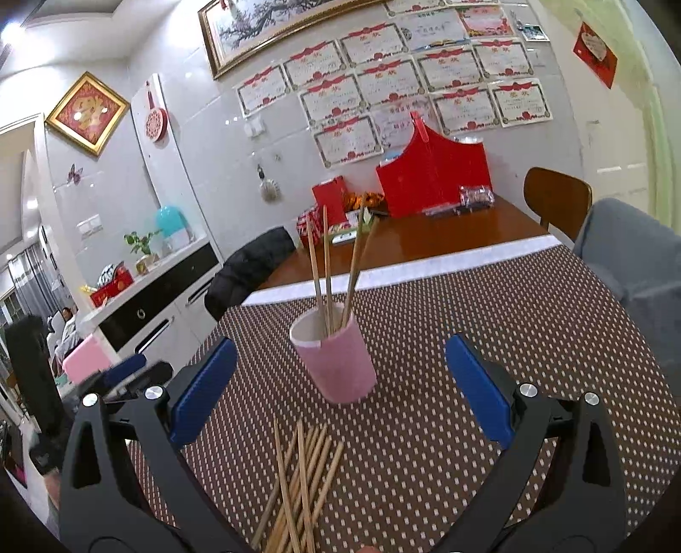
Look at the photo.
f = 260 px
**How far into the scene is point column 267, row 112, counting from the camera, in inches? Roughly is fine. Digits only.**
42

**Compute the depth of point column 310, row 146 in camera coordinates. (in inches) Roughly is fine. Digits only.**
44

**So how far away from us is point column 185, row 81 in this picture, in inches? Roughly is fine. Digits only.**
41

**Tell me the distance from the viewpoint to the cup @ column 336, row 362. (in inches) Roughly is fine. Digits only.**
11

**Tell me how far it is between point column 161, row 251 and the cup @ column 336, row 362. (in inches) Roughly is fine. Digits only.**
58

**How far off is point column 161, row 251 from whoever took this picture, in inches? Roughly is fine. Digits only.**
51

**Calculate the distance from point column 267, row 112 to point column 437, row 161. (in inches) Roughly is fine. Digits only.**
32

**depth of point column 511, row 174
(in inches) Roughly is fine. Digits only.**
37

